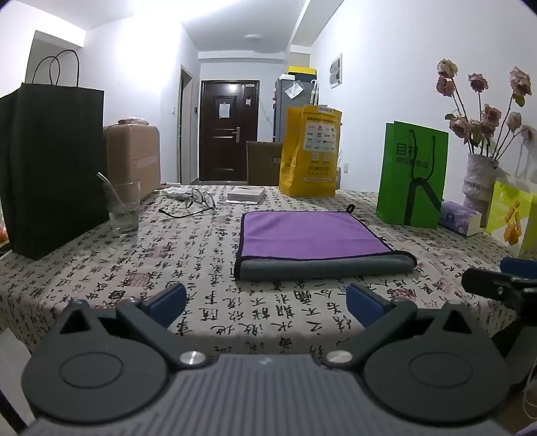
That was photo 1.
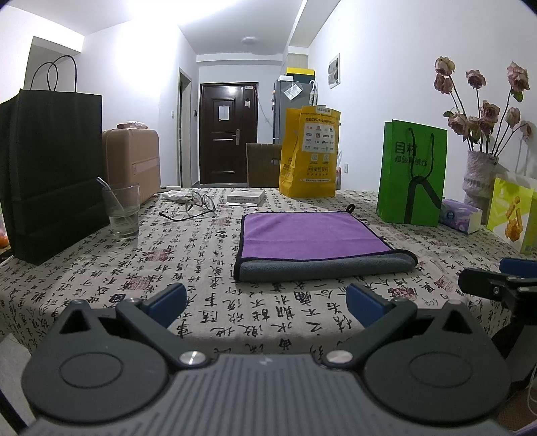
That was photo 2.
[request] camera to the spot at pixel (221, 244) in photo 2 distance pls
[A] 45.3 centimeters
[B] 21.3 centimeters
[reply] [A]
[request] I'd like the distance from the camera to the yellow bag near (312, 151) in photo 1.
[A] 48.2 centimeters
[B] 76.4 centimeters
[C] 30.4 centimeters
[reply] [B]
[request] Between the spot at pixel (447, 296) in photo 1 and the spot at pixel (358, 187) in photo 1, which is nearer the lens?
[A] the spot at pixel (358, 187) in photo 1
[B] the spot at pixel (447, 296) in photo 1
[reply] [B]
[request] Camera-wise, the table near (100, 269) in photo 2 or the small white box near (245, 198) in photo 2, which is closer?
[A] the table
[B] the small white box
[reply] [A]
